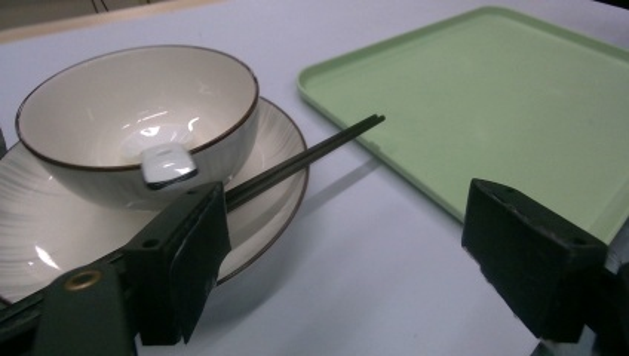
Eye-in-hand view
Q: Figure out the depth difference between point x=208, y=74 and the closer point x=522, y=239
A: 72 mm
B: 136 mm
A: B: 136 mm
Q: is point x=245, y=278 behind point x=568, y=266 depth-wise
A: Yes
B: No
A: A: Yes
Q: Which object, point x=328, y=132 or point x=34, y=189, has more distance to the camera?
A: point x=34, y=189
B: point x=328, y=132
A: B: point x=328, y=132
